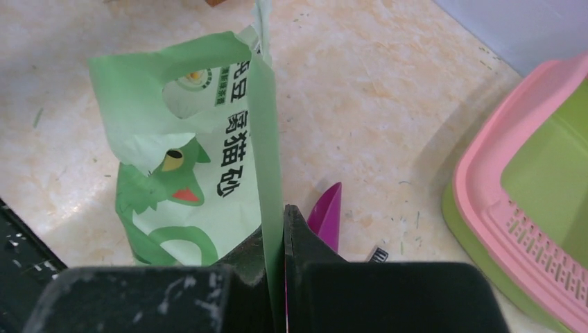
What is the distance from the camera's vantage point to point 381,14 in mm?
528

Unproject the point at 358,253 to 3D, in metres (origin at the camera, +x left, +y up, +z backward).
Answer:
(-0.082, -0.110, -0.386)

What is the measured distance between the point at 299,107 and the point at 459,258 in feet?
1.01

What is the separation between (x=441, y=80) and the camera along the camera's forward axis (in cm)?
50.7

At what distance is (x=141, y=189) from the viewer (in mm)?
243

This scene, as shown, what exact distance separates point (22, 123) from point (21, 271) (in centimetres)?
17.2

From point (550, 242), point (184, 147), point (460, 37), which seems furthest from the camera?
point (460, 37)

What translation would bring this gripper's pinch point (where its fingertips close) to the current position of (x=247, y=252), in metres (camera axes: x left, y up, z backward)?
(0.009, -0.004, 0.062)

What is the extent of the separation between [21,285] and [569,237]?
71.8cm

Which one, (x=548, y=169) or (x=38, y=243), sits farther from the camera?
(x=548, y=169)

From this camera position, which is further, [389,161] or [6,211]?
[389,161]

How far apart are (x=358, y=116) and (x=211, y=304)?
442mm

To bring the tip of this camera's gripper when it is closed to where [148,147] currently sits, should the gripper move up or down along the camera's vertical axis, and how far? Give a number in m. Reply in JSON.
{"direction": "up", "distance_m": 0.036}

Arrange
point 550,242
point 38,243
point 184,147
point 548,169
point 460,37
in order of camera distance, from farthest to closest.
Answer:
point 460,37, point 548,169, point 550,242, point 38,243, point 184,147

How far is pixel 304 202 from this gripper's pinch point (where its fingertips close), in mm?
246

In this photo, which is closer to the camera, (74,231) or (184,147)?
(184,147)

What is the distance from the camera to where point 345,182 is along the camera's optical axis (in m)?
0.41

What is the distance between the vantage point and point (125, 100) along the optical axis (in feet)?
0.66

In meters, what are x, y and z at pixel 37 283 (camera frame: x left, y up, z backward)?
(0.266, -0.119, -0.307)

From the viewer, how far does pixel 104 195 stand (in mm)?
348

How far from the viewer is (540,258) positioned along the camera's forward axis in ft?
1.07

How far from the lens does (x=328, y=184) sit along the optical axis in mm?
408

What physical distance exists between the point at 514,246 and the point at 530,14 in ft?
1.38

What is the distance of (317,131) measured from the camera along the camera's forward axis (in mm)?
429

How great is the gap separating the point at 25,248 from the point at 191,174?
226mm

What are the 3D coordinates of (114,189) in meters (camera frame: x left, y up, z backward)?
(0.213, -0.024, -0.352)

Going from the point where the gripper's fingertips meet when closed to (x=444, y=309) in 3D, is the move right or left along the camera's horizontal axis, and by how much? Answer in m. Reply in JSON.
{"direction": "right", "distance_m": 0.020}
